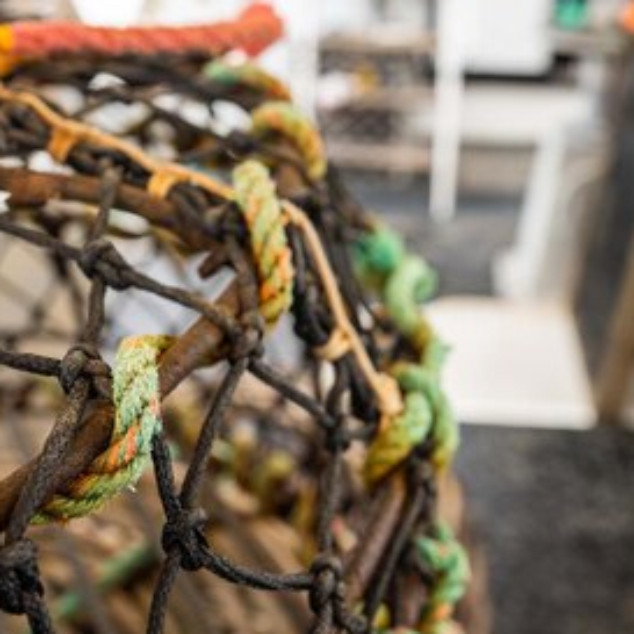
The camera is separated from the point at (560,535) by 171.3 centimetres.
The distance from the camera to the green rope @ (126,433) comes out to 38.3 centimetres.
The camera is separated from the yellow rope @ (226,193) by 50.9 centimetres.
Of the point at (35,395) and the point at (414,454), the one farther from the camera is the point at (35,395).
